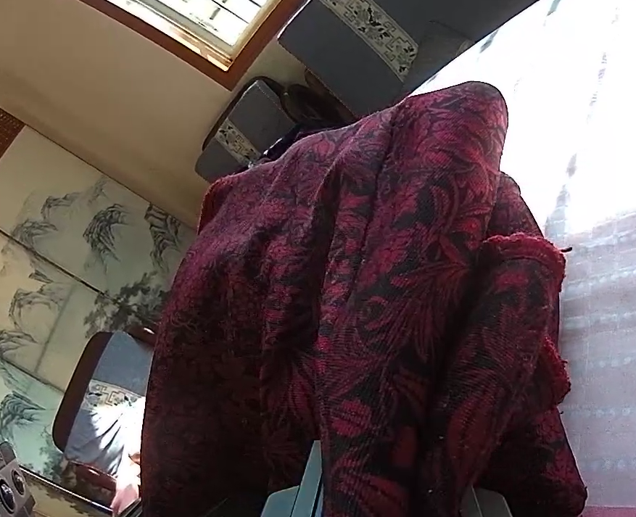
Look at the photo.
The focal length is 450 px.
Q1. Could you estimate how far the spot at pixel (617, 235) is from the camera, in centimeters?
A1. Around 17.0 cm.

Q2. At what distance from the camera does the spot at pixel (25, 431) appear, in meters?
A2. Close to 1.431 m.

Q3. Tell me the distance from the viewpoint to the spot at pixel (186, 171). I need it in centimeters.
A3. Depth: 196.0 cm.

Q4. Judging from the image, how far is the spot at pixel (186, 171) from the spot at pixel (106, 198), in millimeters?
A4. Best guess: 414 mm.

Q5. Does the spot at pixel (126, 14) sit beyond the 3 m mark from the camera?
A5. no

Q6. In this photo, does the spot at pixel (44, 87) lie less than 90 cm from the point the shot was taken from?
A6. no

